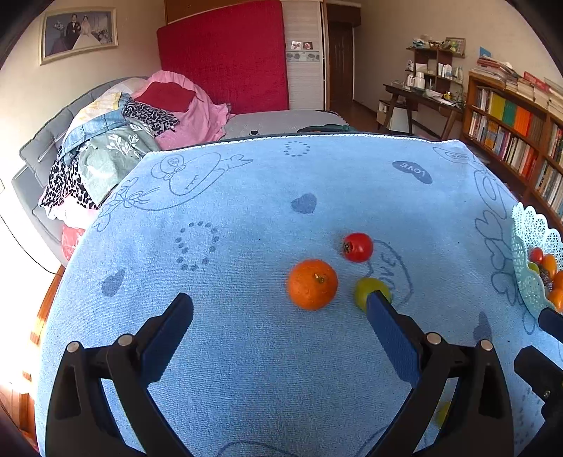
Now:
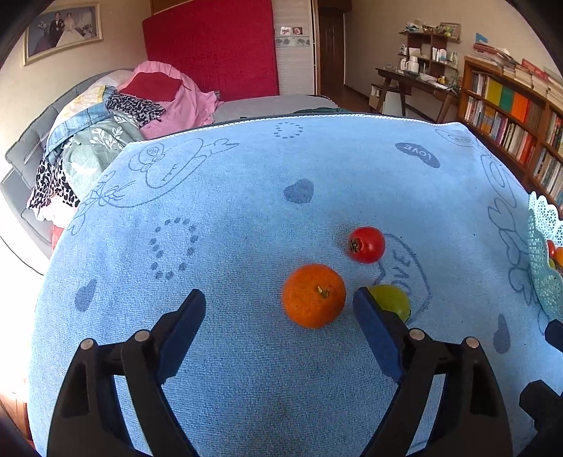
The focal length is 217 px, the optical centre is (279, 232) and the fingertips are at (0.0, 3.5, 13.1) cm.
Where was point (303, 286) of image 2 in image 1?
[304, 274]
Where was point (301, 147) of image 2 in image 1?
[307, 165]
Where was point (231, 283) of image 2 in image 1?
[246, 274]
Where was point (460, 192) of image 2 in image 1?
[448, 205]
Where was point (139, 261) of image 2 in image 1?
[166, 255]
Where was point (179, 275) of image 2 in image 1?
[203, 267]
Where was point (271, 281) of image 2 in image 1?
[279, 274]
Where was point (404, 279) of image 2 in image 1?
[389, 276]
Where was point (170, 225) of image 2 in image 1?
[194, 227]
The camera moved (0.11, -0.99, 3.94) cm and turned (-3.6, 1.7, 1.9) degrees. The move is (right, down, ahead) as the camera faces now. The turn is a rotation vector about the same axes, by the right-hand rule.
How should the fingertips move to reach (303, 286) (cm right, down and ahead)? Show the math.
Match in image 1: (304, 274)
Lens distortion: small
With the camera's turn undone = (304, 274) rotated by (3.6, -1.7, -1.9) degrees = (298, 259)
Disparity in y = 259 - 286 = -27 px
Pixels from centre = 259 - 232 = 27 px
Depth = (focal length * move down - pixels from centre * move ahead) / disparity = (217 * (-0.99) - 27 * 3.94) / (-27) = (-214.83 - 106.38) / (-27) = -321.21 / (-27) = 11.9 cm
Right of the camera = (x - centre x) * depth / focal length = (303 - 279) * 11.9 / 217 = 1.3 cm
Down from the camera = (y - centre y) * depth / focal length = (286 - 232) * 11.9 / 217 = 3.0 cm
Offset = (right, down, depth) - fingertips = (1.3, 3.0, 11.9) - (0.0, 3.5, 13.1) = (1.3, -0.5, -1.2) cm
Between the fingers? yes
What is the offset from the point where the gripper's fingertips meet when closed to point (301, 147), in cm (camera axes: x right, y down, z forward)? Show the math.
Match in image 1: (307, 165)
Lens distortion: small
With the camera's turn undone = (307, 165) rotated by (3.6, -1.7, -1.9) degrees = (299, 149)
Disparity in x = 299 - 301 = -2 px, too small to triangulate
Estimated depth: about 27.6 cm
Right of the camera: about 2.9 cm
Down from the camera: about -11.5 cm
Offset = (right, down, depth) - fingertips = (2.9, -11.5, 27.6) - (0.0, 3.5, 13.1) = (2.9, -15.0, 14.5) cm
Between the fingers? no
